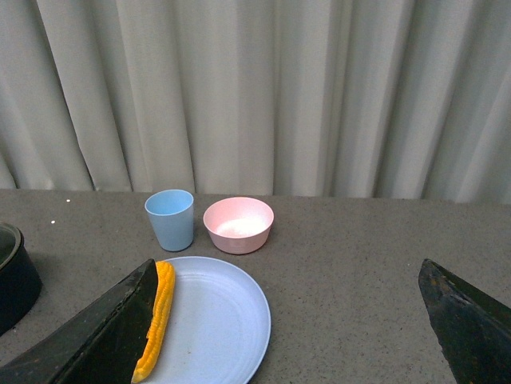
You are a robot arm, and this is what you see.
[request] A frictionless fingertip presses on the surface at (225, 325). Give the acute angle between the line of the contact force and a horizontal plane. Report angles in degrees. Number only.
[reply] 88
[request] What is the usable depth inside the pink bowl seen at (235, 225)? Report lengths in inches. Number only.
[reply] 1.7
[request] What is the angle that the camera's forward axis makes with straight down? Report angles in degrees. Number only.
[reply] 60
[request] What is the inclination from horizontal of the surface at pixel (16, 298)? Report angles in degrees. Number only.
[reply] 85
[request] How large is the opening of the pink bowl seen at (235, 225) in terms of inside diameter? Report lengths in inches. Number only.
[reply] 4.4
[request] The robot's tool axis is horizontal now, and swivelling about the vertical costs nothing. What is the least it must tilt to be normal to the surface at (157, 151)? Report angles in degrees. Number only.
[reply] 7
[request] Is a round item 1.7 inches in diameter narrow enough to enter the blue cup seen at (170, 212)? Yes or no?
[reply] Yes.
